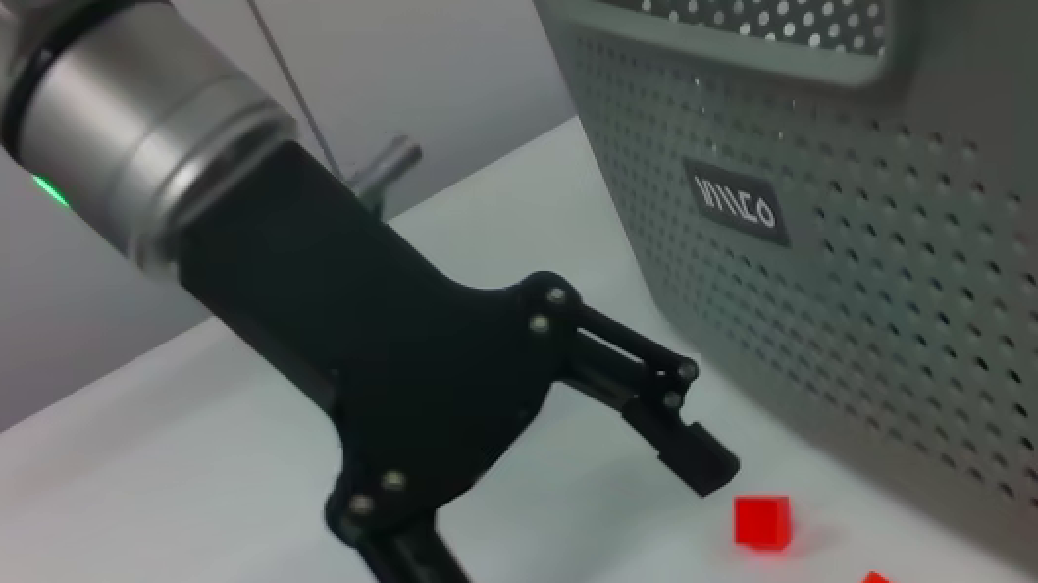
Operator: Is the block located at column 762, row 515 narrow enough for a parallel gripper with a 0.04 m stroke? Return a boolean.
Robot: True
Operator: Compared to the label, which way vertically is the block located at column 762, row 515 in the image, down or up?
Robot: Down.
Operator: Would moving the label left or right bring it to the horizontal centre of the image?
Robot: Left.
Operator: which direction does the block located at column 762, row 515 have to move sideways to be centered in the pic?
Robot: Left.
